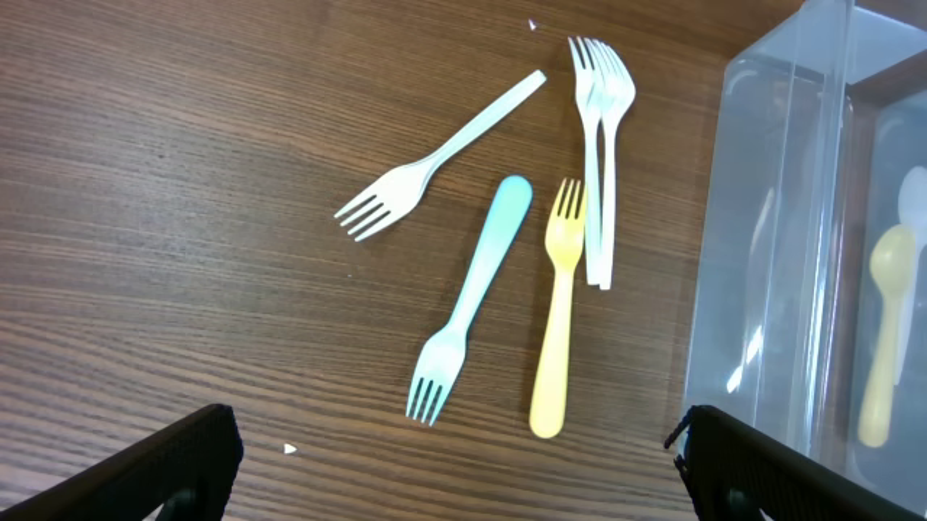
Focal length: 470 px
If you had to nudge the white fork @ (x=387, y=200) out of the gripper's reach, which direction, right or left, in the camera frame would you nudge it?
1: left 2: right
1: left

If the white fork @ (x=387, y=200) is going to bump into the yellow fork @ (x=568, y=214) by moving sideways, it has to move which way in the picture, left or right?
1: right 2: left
1: right

